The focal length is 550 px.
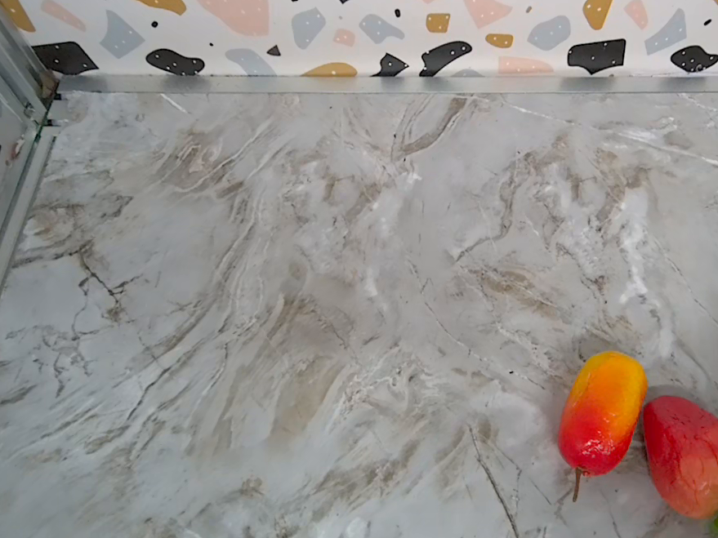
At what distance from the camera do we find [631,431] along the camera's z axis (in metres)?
0.313

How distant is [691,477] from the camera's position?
28.8cm

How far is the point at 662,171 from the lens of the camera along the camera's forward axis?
1.441 ft

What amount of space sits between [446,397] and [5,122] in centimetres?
46.9

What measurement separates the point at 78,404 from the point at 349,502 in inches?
7.40

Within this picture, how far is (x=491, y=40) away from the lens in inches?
19.84

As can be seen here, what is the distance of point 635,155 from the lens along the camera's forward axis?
449 mm

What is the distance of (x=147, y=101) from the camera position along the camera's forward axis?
20.47 inches

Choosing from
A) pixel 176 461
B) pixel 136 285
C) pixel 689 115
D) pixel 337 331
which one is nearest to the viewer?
pixel 176 461

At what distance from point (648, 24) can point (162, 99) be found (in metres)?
0.448

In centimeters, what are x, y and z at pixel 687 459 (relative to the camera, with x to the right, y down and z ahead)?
(19.0, 10.3, 29.3)

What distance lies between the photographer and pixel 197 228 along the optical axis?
45.0 cm

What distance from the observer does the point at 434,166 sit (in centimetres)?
46.1

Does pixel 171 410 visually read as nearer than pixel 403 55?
Yes

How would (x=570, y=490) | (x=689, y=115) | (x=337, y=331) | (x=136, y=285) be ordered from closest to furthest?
(x=570, y=490)
(x=337, y=331)
(x=136, y=285)
(x=689, y=115)

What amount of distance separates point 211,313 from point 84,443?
4.15 inches

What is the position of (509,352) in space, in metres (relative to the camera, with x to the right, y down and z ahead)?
(0.108, 0.055, 0.379)

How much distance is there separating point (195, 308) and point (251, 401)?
8.1 centimetres

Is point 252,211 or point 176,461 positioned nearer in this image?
point 176,461

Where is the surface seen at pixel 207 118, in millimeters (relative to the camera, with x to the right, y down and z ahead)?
(-127, -123, 505)

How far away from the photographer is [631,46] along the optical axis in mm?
497

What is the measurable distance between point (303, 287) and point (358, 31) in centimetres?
23.6

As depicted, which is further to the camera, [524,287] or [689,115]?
[689,115]
